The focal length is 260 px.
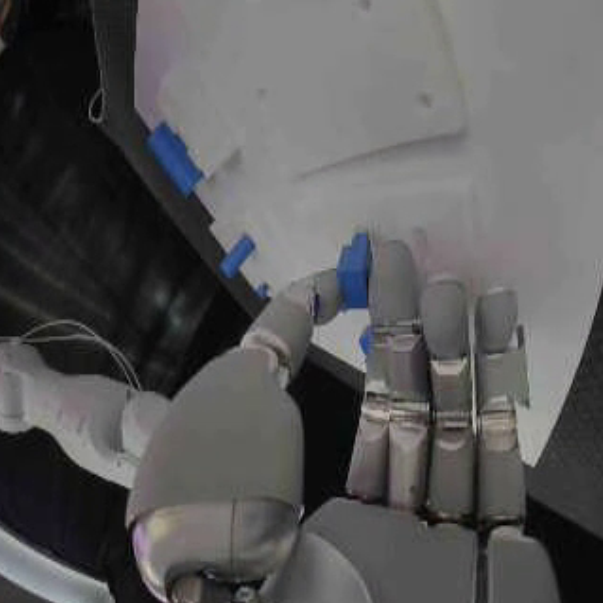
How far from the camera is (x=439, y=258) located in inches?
4.21

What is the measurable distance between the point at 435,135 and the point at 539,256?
0.055 m

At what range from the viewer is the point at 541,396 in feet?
0.348

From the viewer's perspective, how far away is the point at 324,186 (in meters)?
0.146

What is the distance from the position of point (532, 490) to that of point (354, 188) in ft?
1.051

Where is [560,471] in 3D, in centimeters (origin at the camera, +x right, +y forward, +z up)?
(22.1, 12.6, -10.9)

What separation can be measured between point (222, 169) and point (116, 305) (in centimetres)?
56.1

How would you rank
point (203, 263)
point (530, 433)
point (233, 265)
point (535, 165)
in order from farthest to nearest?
point (203, 263) → point (233, 265) → point (530, 433) → point (535, 165)

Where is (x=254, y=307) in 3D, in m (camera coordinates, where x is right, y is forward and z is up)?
(-0.106, 0.583, -0.009)

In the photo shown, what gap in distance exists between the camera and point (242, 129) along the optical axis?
16.3 centimetres

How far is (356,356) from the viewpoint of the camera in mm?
308

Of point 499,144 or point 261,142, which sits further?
point 261,142

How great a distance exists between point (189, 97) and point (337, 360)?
1.101 ft

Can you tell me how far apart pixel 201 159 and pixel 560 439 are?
0.332 m

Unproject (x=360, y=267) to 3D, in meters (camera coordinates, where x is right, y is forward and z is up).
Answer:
(0.026, 0.115, 0.013)

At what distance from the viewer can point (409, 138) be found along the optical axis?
0.083m

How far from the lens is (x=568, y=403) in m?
0.095

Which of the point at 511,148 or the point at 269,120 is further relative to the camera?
the point at 269,120

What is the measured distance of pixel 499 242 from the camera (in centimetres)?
8.5

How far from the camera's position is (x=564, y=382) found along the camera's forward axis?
0.088 metres

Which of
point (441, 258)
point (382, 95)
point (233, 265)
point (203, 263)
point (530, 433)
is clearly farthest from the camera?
point (203, 263)

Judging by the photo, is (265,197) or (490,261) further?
(265,197)

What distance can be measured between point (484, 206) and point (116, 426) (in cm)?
37.4
